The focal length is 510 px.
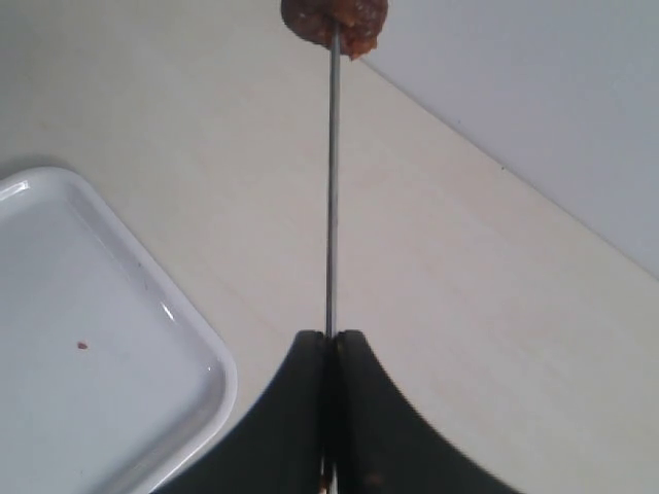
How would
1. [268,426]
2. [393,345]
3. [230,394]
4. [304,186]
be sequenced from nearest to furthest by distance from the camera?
[268,426], [230,394], [393,345], [304,186]

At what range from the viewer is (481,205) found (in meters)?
0.350

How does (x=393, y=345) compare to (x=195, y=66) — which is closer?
(x=393, y=345)

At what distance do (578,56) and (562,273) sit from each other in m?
0.133

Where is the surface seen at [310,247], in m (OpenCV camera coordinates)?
(-0.011, 0.013, 0.318)

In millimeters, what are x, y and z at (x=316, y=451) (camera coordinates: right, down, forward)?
(-2, 31, 71)

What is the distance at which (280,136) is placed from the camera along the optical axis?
0.363 m

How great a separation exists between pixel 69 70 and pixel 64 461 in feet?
0.879

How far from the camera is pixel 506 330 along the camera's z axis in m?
0.303

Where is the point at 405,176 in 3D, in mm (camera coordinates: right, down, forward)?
(54, -35, 356)

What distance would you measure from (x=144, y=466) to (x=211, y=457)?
20.5 centimetres

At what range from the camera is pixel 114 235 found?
0.300 metres

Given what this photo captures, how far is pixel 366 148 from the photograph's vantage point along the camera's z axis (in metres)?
0.365

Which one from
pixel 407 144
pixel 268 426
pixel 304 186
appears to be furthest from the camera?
pixel 407 144

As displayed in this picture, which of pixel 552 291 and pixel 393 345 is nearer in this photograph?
pixel 393 345

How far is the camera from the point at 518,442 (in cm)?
27.0

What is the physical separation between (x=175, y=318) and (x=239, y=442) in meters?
0.221

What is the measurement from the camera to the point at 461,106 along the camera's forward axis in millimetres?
368

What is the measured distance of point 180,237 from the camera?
311 millimetres

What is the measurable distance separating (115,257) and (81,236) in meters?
0.026

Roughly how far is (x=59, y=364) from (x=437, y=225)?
23.4 cm

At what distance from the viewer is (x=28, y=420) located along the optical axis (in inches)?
9.79

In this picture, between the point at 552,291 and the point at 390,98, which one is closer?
the point at 552,291
